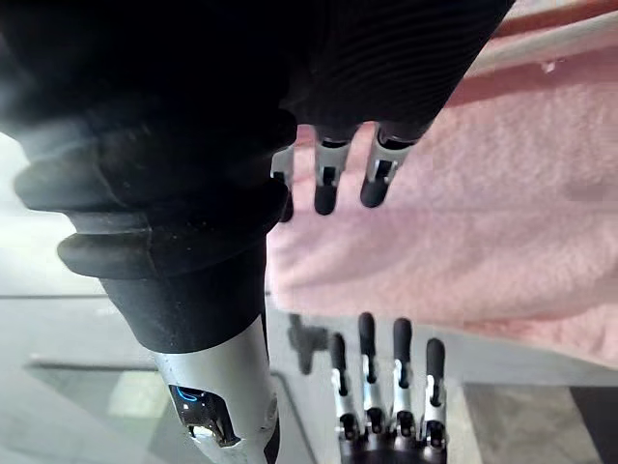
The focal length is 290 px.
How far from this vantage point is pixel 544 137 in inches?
8.64

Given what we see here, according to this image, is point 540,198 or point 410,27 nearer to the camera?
point 410,27

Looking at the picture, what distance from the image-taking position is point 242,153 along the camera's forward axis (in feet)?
0.178

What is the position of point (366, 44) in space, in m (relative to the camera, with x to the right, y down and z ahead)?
(0.015, -0.045, 0.065)

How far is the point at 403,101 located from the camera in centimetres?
8.7

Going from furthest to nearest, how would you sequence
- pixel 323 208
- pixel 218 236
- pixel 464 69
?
pixel 323 208 → pixel 464 69 → pixel 218 236

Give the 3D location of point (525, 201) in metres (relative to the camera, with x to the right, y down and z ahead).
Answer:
(0.182, -0.035, 0.238)

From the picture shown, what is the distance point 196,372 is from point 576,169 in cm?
29.4

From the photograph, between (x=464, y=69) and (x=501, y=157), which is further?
(x=501, y=157)

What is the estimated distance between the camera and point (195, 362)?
0.241ft

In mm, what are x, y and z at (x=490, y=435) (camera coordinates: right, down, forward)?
(285, 288, 440)

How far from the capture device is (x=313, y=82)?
0.070m

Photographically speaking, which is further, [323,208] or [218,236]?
[323,208]

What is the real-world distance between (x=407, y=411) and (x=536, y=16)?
283 millimetres

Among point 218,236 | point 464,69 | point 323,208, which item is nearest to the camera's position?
point 218,236

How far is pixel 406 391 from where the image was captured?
0.781ft

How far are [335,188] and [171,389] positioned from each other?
13.0 centimetres

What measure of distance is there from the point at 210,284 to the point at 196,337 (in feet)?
0.051

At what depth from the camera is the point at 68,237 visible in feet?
0.199

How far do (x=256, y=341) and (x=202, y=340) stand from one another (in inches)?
0.67

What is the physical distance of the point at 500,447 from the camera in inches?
16.77

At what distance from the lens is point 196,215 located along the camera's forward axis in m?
0.055

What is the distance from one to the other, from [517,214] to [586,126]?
0.076m
